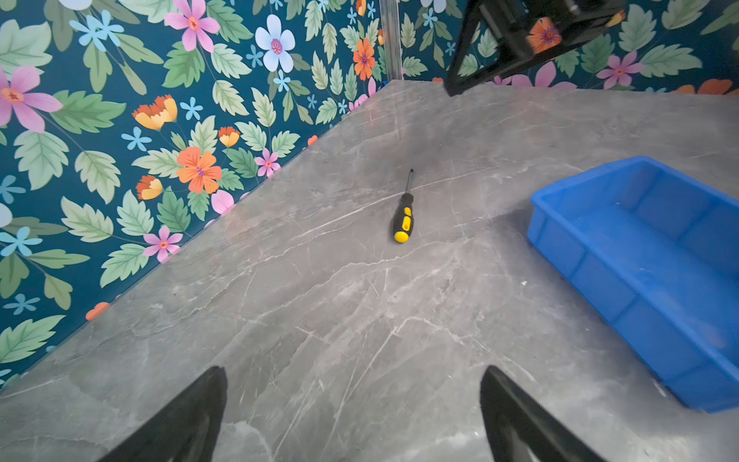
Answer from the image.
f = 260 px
the screwdriver horizontal side vs hand: right
L/R offset from the gripper to the bright blue rectangular plastic bin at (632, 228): right: 31.4 centimeters
the bright blue rectangular plastic bin z-depth: 29.1 centimeters
the screwdriver forward separation from the fingertips along the gripper's pointing direction: 28.0 centimeters
